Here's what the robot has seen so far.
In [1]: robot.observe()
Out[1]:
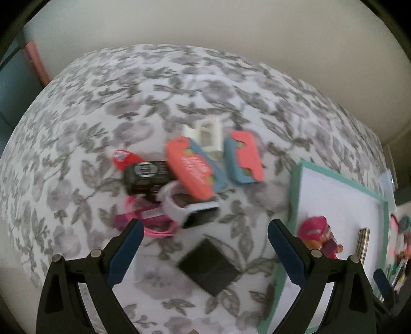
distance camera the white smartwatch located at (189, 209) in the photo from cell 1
0.137 m.

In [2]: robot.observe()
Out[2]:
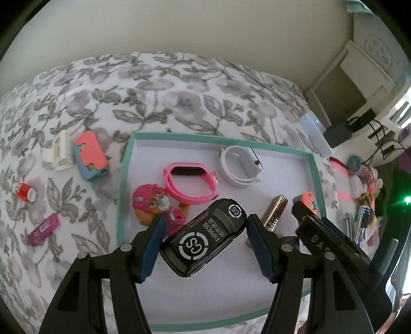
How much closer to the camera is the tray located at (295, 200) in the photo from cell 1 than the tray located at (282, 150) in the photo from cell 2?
0.062 m.

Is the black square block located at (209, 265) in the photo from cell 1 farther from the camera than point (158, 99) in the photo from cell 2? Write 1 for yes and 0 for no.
0

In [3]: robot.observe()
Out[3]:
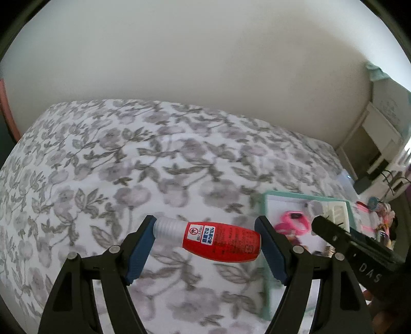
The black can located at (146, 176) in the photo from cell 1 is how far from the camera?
0.146 m.

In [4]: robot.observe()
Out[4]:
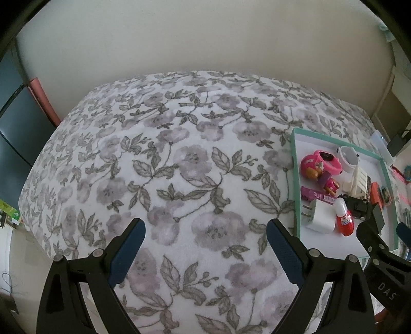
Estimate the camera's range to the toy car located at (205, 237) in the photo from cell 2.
0.095 m.

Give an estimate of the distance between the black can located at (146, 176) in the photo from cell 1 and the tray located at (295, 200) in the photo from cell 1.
0.169 m.

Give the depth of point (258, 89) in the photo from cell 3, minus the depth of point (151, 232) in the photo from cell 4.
0.212 m.

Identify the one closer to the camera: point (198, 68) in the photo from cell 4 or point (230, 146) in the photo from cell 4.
Point (230, 146) in the photo from cell 4.

